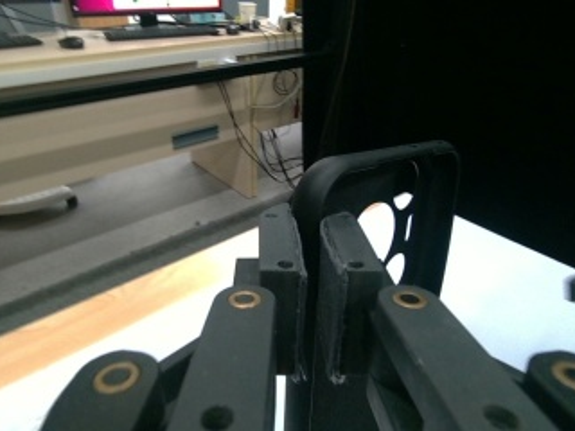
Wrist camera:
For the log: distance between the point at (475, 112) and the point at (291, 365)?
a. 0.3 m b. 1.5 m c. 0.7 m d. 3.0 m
b
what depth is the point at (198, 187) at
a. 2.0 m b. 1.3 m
a
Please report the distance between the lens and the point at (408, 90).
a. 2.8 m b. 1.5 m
b
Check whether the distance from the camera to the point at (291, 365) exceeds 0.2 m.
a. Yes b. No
b
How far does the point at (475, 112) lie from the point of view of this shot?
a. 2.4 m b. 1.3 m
b
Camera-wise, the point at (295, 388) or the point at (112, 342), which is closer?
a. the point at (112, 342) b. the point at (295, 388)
b
